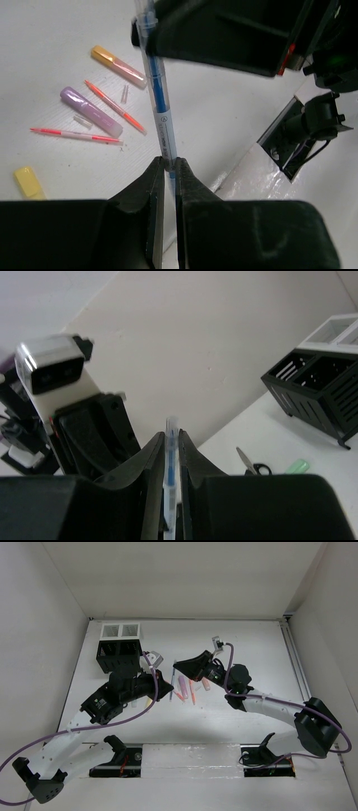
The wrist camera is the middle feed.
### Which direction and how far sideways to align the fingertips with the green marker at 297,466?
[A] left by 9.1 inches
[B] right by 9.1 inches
B

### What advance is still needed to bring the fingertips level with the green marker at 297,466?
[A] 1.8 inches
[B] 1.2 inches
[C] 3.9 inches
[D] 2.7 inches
C

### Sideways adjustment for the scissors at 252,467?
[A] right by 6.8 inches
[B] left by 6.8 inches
A

